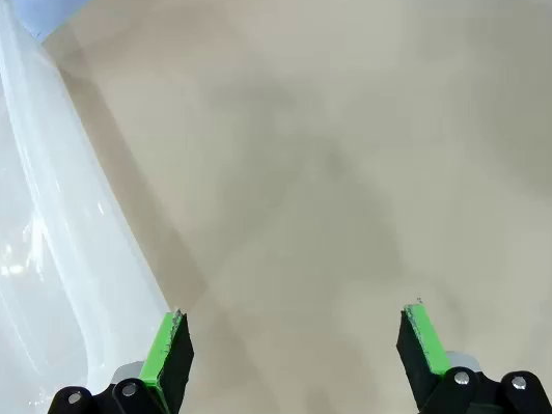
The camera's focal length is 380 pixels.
When the surface at x=442, y=308 and the surface at x=164, y=252 are compared by distance to the camera, the closer is the surface at x=442, y=308.
From the lens, the surface at x=524, y=270 is about 215 mm away.
The z-distance from the camera to the surface at x=447, y=297 is 222 mm.
The z-distance from the camera to the surface at x=316, y=355 is 231 mm.
The camera's distance to the surface at x=364, y=354 comes out to 226 mm.
In this image, the depth of the surface at x=217, y=319 is roughly 245 mm.
